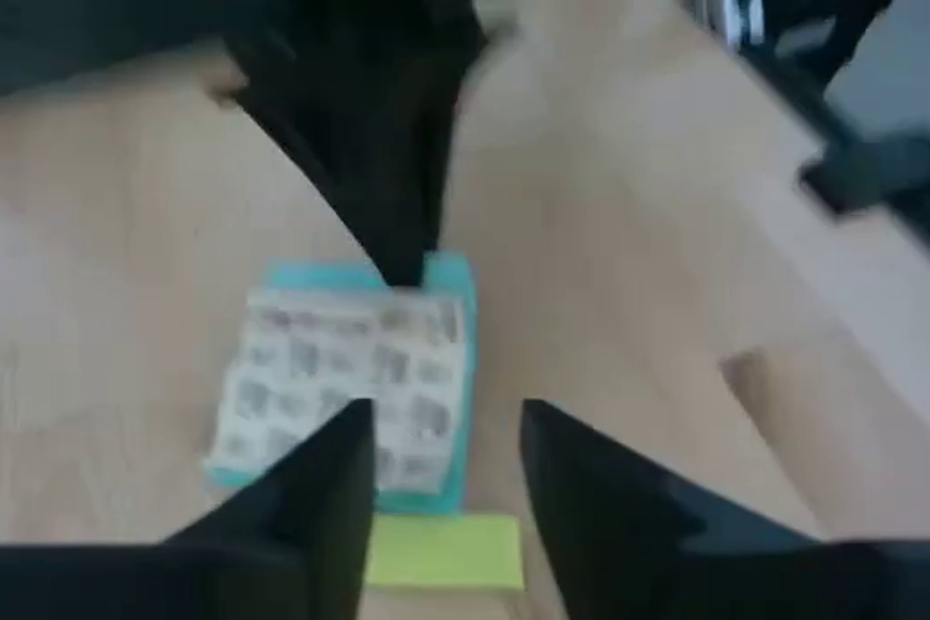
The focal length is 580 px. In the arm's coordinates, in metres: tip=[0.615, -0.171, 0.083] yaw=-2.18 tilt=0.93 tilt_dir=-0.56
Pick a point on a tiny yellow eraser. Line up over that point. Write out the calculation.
Tiny yellow eraser: pixel (444, 549)
Going straight down, the gripper lands at: (451, 523)
Gap right in the picture ≈ -0.003 m
Gap up in the picture ≈ -0.007 m
Picture right, in the arm's axes = (cos(yaw), sin(yaw)) = (cos(-2.18), sin(-2.18)) = (-0.572, -0.820)
Picture up, in the arm's axes = (-sin(yaw), cos(yaw)) = (0.820, -0.572)
Move = gap right · picture right + gap up · picture up = -0.003 · (-0.572, -0.820) + (-0.007) · (0.820, -0.572) = (-0.004, 0.006) m
Goal = tip + move = (0.615, -0.171) + (-0.004, 0.006) = (0.611, -0.165) m
Length of the move = √((-0.004)² + 0.006²) = 0.007 m
Lined up already (within 0.02 m)? 0.007 < 0.02, so yes
